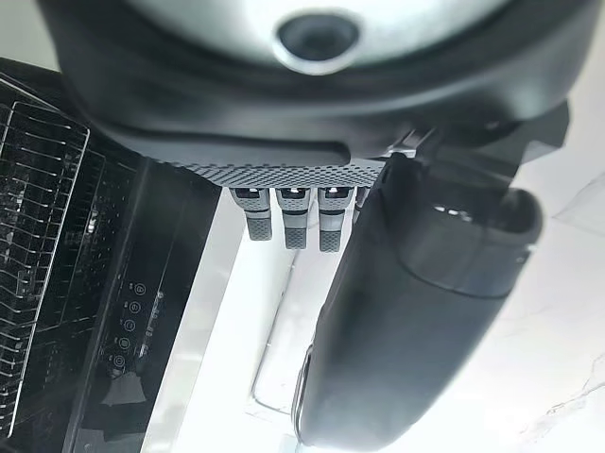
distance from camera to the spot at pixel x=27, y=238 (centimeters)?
about 37.5 cm
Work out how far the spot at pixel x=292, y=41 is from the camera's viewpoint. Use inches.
about 1.8 in
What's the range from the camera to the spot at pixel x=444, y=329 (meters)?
about 0.061 m
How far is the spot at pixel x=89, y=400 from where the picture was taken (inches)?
about 14.6 in
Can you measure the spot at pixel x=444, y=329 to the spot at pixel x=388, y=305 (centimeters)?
about 1.3 cm
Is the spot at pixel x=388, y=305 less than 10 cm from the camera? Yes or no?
yes
